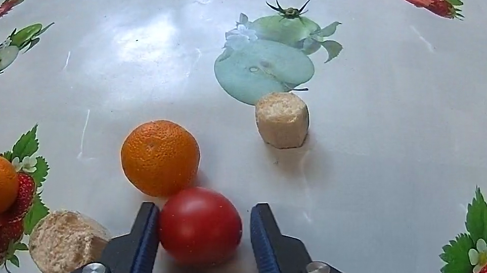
If the camera wanted to lean toward the orange at pixel [160, 154], which way would it lean, right or left?
Left
Swinging the camera to the left, is the orange at pixel [160, 154] lost from view earlier or later than the middle of the current shot?
Later
